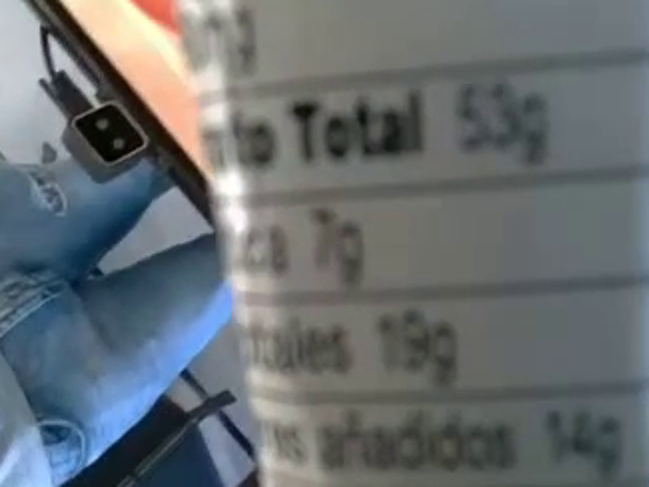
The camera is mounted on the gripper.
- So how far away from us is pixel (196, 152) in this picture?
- 48.9 centimeters.
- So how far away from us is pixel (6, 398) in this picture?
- 60.3 centimeters.
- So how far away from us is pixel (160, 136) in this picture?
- 48.9 centimeters.
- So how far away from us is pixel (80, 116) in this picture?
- 46.5 centimeters.
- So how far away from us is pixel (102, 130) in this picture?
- 47.0 centimeters.
